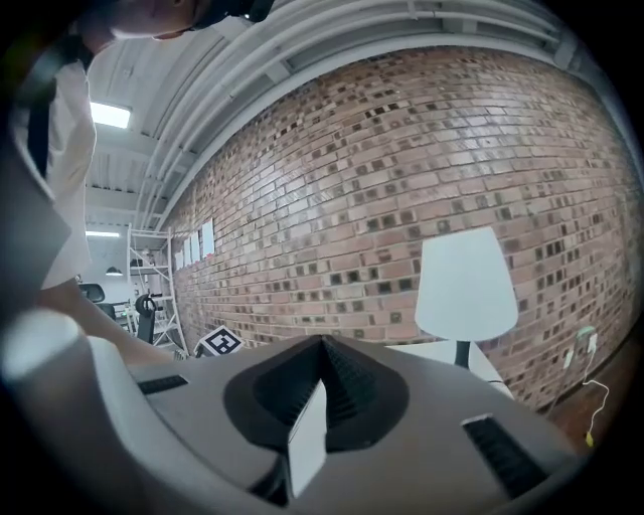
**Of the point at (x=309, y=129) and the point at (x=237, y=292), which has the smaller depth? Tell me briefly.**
The point at (x=309, y=129) is in front.

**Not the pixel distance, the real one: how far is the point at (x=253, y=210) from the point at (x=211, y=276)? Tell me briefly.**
Approximately 646 mm.

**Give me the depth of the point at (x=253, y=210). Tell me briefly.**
Depth: 817 mm.

